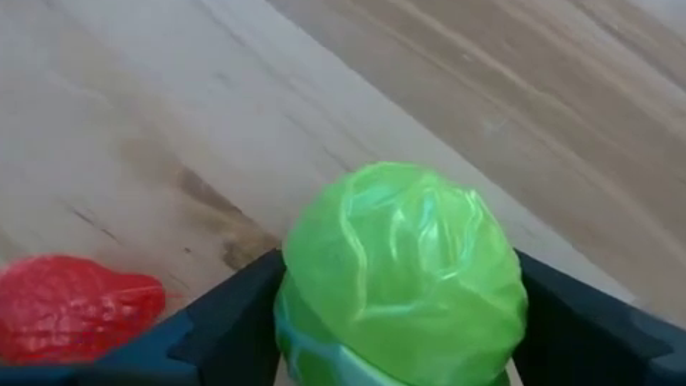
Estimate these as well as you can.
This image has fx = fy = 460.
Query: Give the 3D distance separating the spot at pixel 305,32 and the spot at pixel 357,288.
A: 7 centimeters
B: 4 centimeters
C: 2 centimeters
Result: A
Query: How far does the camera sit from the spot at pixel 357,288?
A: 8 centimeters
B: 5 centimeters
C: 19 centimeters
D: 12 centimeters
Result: A
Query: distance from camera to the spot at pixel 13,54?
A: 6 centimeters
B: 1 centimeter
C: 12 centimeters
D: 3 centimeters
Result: C
